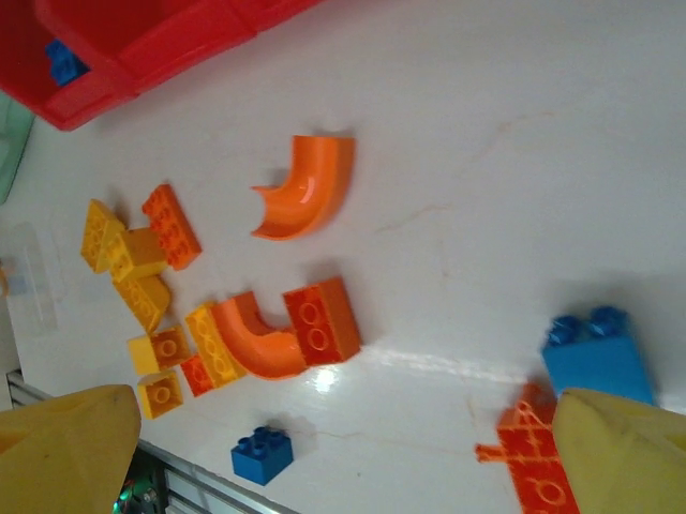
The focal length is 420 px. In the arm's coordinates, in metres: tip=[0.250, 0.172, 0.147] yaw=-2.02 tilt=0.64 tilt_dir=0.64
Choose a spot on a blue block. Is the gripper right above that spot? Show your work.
Blue block: at (263, 454)
Spot straight below the gripper: (499, 284)
Gap right in the image ≈ -0.142 m
Gap up in the image ≈ -0.137 m
Image right, in the arm's axes = (cos(yaw), sin(yaw)) = (cos(-2.02), sin(-2.02)) = (-0.434, -0.901)
Image up, in the arm's axes = (-sin(yaw), cos(yaw)) = (0.901, -0.434)
Move = gap right × image right + gap up × image up = -0.142 × (-0.434, -0.901) + (-0.137) × (0.901, -0.434) = (-0.062, 0.187) m
New position = tip + move = (0.250, 0.172) + (-0.062, 0.187) = (0.188, 0.359) m
Distance to move = √((-0.062)² + 0.187²) = 0.197 m
Lined up (within 0.02 m)? 0.197 ≥ 0.02, so no
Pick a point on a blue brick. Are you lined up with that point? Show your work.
Blue brick: at (68, 66)
Spot straight below the gripper: (499, 284)
Gap right in the image ≈ -0.314 m
Gap up in the image ≈ 0.133 m
Image right, in the arm's axes = (cos(yaw), sin(yaw)) = (cos(-2.02), sin(-2.02)) = (-0.434, -0.901)
Image up, in the arm's axes = (-sin(yaw), cos(yaw)) = (0.901, -0.434)
Move = gap right × image right + gap up × image up = -0.314 × (-0.434, -0.901) + 0.133 × (0.901, -0.434) = (0.256, 0.225) m
New position = tip + move = (0.250, 0.172) + (0.256, 0.225) = (0.506, 0.397) m
Distance to move = √(0.256² + 0.225²) = 0.341 m
Lined up (within 0.02 m)? 0.341 ≥ 0.02, so no
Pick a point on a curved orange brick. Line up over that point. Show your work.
Curved orange brick: at (311, 197)
Spot straight below the gripper: (499, 284)
Gap right in the image ≈ -0.107 m
Gap up in the image ≈ 0.040 m
Image right, in the arm's axes = (cos(yaw), sin(yaw)) = (cos(-2.02), sin(-2.02)) = (-0.434, -0.901)
Image up, in the arm's axes = (-sin(yaw), cos(yaw)) = (0.901, -0.434)
Move = gap right × image right + gap up × image up = -0.107 × (-0.434, -0.901) + 0.040 × (0.901, -0.434) = (0.082, 0.079) m
New position = tip + move = (0.250, 0.172) + (0.082, 0.079) = (0.332, 0.251) m
Distance to move = √(0.082² + 0.079²) = 0.114 m
Lined up to begin with (within 0.02 m)? 0.114 ≥ 0.02, so no
